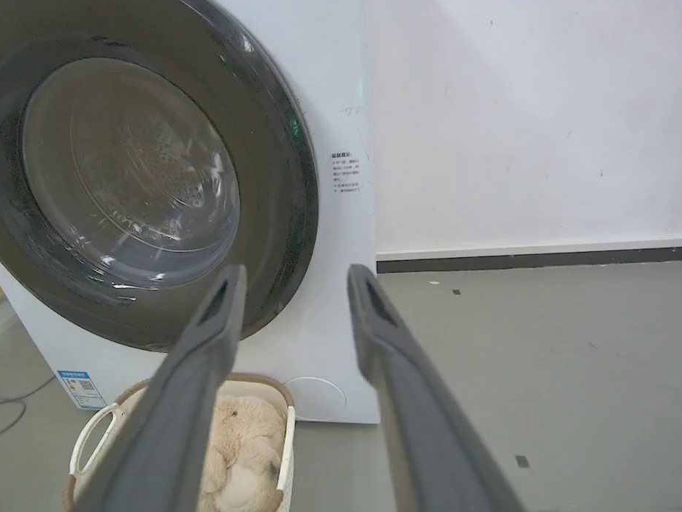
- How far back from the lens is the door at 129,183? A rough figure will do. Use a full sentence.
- The door at 129,183 appears at a camera distance of 19 in.
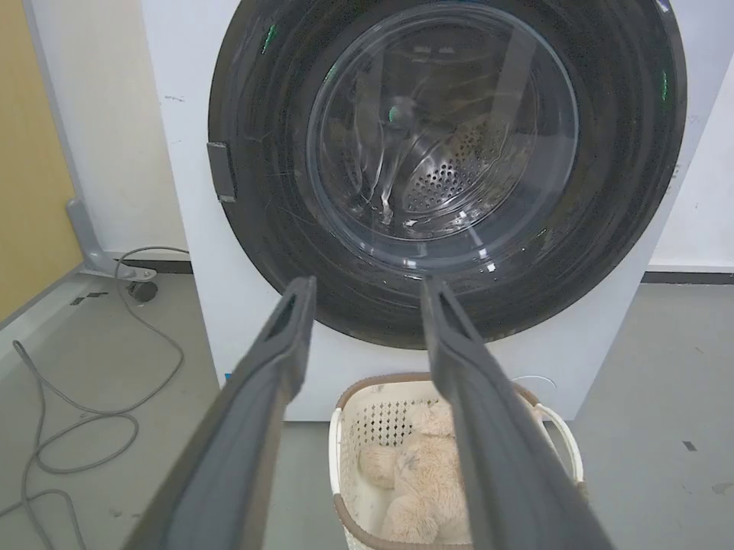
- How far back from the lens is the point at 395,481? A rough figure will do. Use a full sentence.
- The point at 395,481 appears at a camera distance of 21 in.
